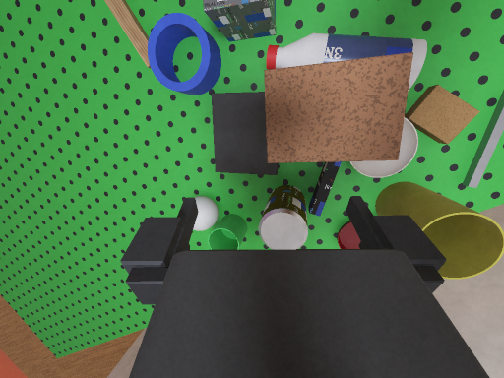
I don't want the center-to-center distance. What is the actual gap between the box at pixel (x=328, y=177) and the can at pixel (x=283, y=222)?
7 millimetres.

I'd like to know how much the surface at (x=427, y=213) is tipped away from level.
90 deg.

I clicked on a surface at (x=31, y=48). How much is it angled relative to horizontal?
0 deg.

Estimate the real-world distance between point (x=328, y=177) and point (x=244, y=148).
146 millimetres.

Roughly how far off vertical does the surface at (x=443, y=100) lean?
90 deg.

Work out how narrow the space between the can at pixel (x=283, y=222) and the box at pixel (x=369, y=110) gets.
74 millimetres.

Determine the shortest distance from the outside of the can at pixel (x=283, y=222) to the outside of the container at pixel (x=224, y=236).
61 millimetres.

